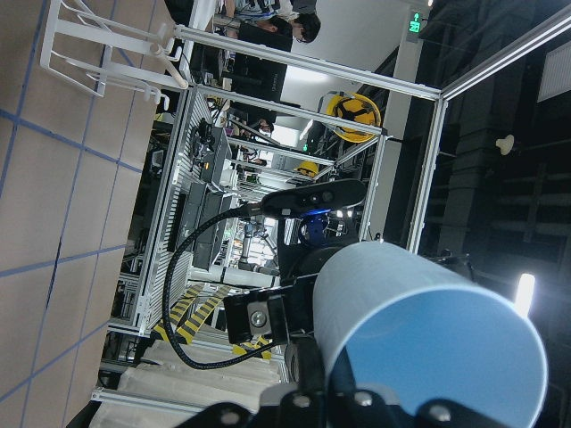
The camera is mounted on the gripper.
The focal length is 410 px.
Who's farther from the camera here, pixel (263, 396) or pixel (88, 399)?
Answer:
Pixel (88, 399)
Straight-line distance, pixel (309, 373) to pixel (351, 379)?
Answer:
1.3 centimeters
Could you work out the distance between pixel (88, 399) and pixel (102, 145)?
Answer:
83.7 centimeters
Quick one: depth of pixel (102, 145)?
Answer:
95.4 centimeters
